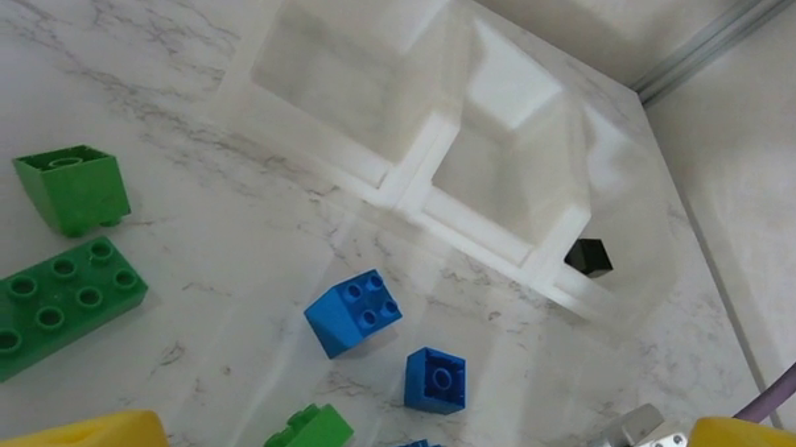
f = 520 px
<question>From the camera's view, which side of the green brick @ <74, 189> should I push, right or left, to slide it away from the studded blue brick @ <359, 307>? Answer in JSON.</question>
<answer>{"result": "right"}</answer>
<question>If something is placed just left of the green lego @ <74, 292> in the picture, is it on the side of the green lego @ <74, 292> that faces the studded blue brick @ <359, 307>? Answer in JSON.</question>
<answer>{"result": "no"}</answer>
